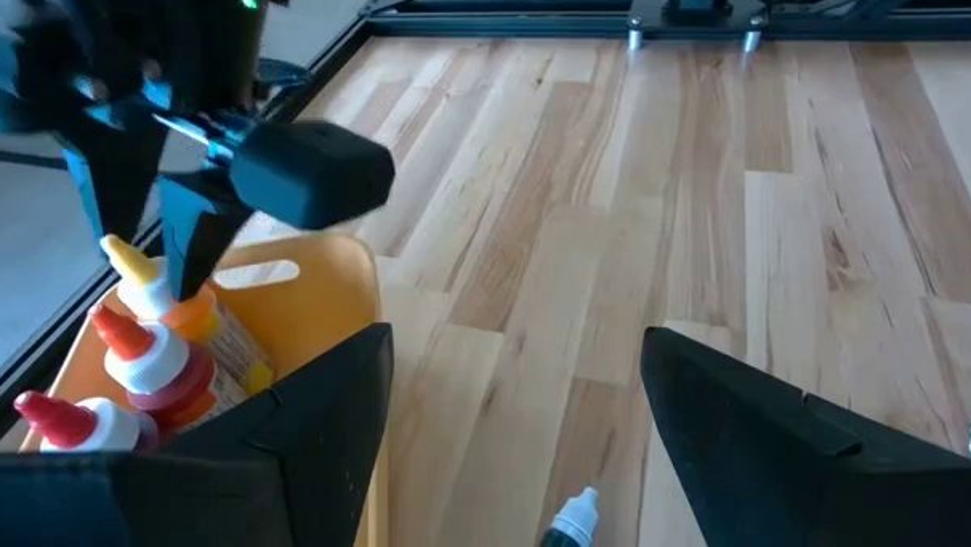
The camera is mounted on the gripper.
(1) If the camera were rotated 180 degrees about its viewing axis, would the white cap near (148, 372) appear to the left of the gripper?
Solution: no
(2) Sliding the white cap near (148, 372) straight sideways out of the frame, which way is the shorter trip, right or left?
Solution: left
